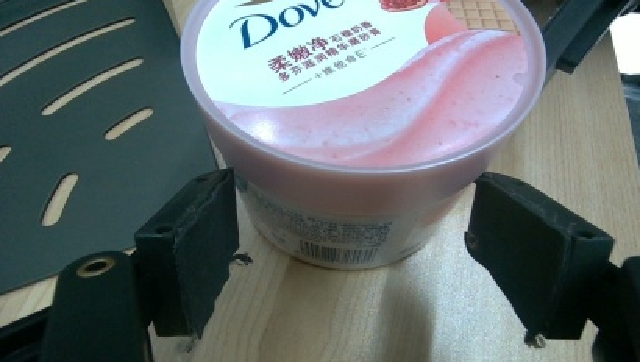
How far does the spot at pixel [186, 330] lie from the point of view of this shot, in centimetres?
Somewhere near 7 cm.
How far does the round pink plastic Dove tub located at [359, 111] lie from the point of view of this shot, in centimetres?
Somewhere near 7 cm.
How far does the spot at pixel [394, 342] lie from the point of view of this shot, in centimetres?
Somewhere near 12 cm.
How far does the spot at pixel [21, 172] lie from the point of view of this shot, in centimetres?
Somewhere near 15 cm.
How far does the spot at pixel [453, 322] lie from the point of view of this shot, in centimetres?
Somewhere near 12 cm.
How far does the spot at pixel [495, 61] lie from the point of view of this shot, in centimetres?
Somewhere near 8 cm.
